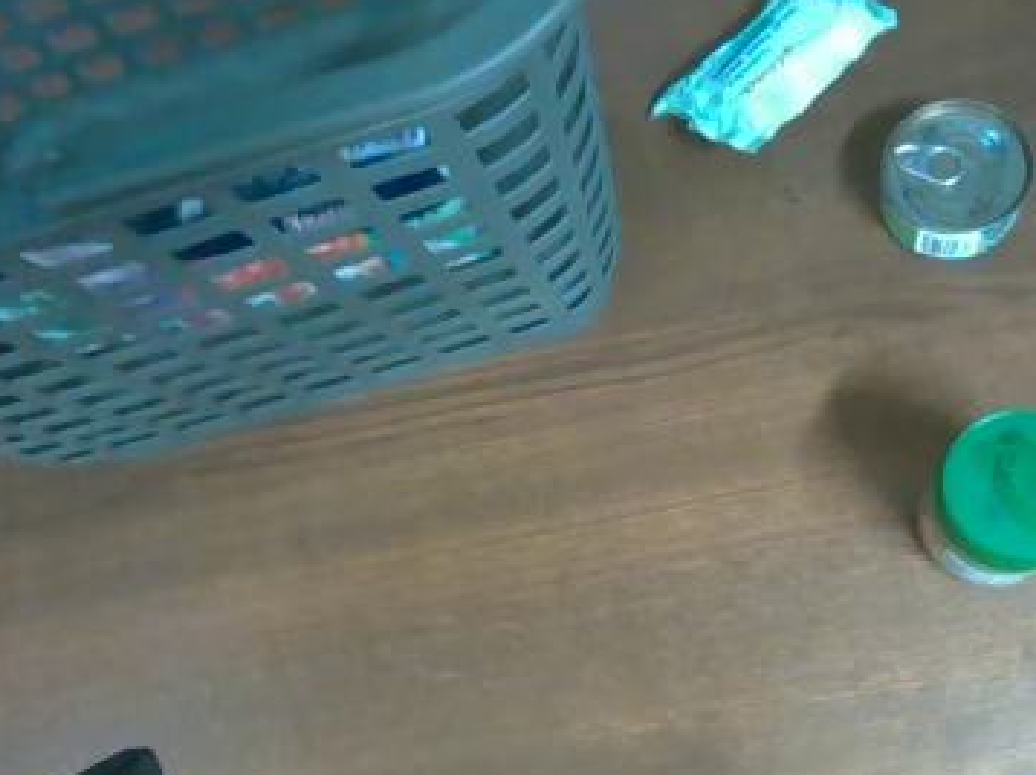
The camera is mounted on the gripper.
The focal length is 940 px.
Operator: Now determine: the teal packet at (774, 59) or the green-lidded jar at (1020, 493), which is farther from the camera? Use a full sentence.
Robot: Out of the teal packet at (774, 59) and the green-lidded jar at (1020, 493), the one further from the camera is the teal packet.
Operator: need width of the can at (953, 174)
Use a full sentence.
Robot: Edge to edge, the can at (953, 174) spans 2.9 inches.
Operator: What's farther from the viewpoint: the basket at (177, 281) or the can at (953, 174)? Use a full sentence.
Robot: Depth comparison of the basket at (177, 281) and the can at (953, 174): the farther is the can.
